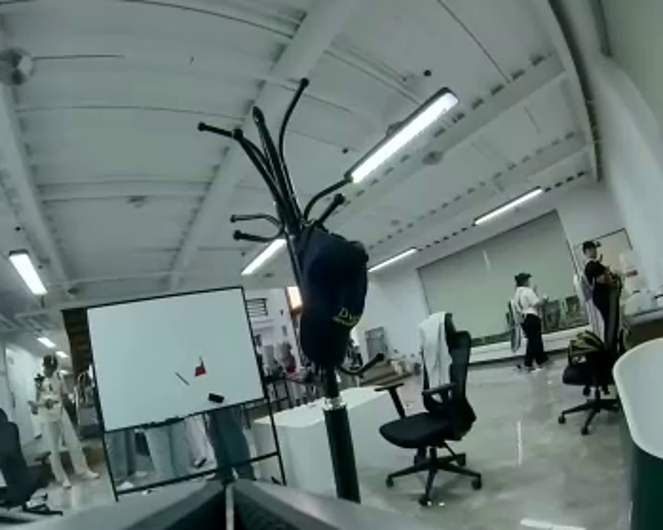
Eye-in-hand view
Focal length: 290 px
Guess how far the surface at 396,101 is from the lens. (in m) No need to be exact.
2.6 m.
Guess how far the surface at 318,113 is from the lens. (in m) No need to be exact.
2.5 m.
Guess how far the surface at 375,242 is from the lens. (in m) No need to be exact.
5.8 m.
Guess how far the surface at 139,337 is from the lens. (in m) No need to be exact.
1.6 m.
